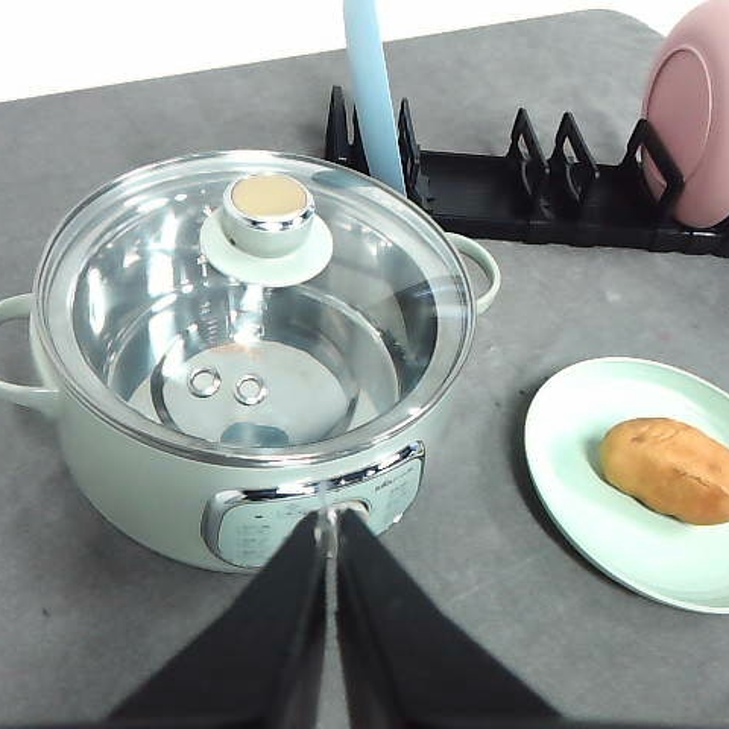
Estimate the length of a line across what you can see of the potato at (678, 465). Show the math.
Actual size ~ 6.0 cm
Edge pixels: (653, 508), (699, 431)
Size in the image = sqrt((699 - 653)**2 + (508 - 431)**2) = 90 px
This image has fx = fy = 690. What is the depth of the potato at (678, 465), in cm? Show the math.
Distance from the camera = focal length * actual size / size in the image = 690 * 6.0 / 90 = 46.0 cm
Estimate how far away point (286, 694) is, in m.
0.07
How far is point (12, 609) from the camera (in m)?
0.40
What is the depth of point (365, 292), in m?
0.49
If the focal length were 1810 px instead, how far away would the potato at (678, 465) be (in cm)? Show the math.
Distance from the camera = focal length * actual size / size in the image = 1810 * 6.0 / 90 = 120.7 cm
